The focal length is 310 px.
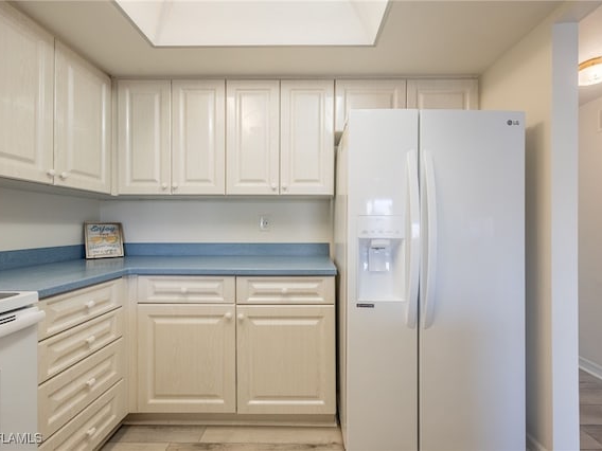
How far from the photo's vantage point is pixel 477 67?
6.17 feet

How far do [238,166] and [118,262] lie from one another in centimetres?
98

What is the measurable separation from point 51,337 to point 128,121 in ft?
4.45

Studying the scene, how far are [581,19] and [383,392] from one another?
1.93 metres

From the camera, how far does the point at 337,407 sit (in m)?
1.88

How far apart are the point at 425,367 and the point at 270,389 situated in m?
0.83

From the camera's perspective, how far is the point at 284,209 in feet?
7.63

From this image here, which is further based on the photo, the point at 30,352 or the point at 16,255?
the point at 16,255

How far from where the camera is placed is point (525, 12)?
140 cm

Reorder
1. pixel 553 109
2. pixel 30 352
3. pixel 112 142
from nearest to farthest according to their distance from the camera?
pixel 30 352 < pixel 553 109 < pixel 112 142

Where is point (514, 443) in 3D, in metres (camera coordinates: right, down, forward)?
(1.01, 1.02, 1.44)

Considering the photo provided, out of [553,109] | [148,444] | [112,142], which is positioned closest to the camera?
[553,109]

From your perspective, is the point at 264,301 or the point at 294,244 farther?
the point at 294,244

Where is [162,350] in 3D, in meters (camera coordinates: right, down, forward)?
(-0.76, 0.69, 1.73)

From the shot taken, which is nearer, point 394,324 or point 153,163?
point 394,324

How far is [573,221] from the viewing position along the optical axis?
4.61ft

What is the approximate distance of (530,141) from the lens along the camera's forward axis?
5.08 feet

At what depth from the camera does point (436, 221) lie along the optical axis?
1393mm

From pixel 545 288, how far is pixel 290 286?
1241 millimetres

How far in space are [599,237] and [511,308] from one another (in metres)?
1.61

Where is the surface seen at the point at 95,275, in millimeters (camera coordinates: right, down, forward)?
(-976, 240, 1508)

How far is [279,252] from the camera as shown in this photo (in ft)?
7.59

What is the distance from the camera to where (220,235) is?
7.67 feet
